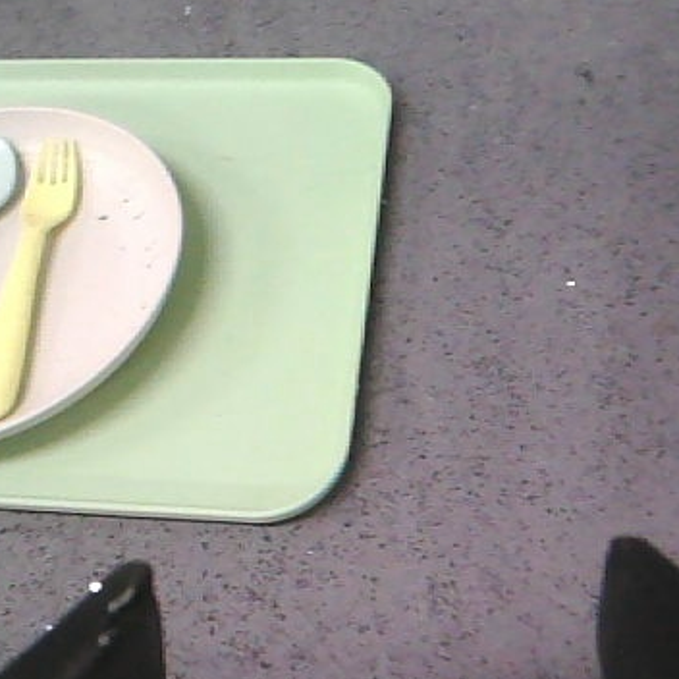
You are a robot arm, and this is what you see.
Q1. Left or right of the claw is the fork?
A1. Should be left.

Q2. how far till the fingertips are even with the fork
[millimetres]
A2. It's 375 millimetres.

